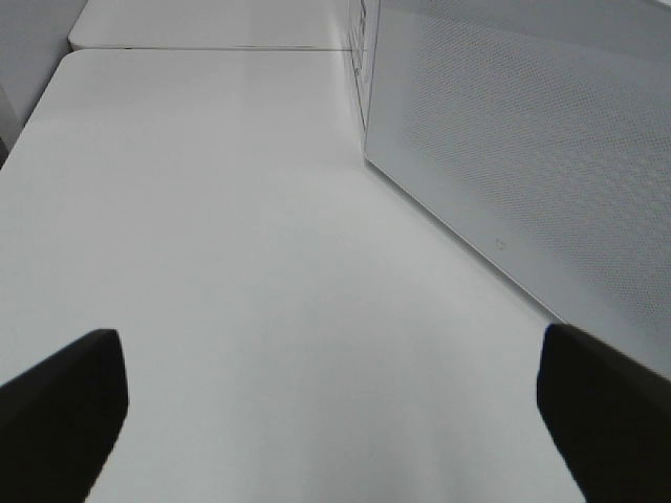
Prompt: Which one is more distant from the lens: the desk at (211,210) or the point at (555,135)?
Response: The desk at (211,210).

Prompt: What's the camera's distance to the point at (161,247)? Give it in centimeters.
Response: 44.4 cm.

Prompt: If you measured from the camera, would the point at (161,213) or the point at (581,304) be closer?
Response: The point at (581,304).

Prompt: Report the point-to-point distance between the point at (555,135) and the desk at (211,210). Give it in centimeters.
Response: 29.6 cm.

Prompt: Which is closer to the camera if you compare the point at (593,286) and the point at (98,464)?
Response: The point at (98,464).

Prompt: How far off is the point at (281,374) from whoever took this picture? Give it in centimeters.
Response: 36.5 cm.

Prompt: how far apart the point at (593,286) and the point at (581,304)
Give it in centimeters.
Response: 2.2 cm.

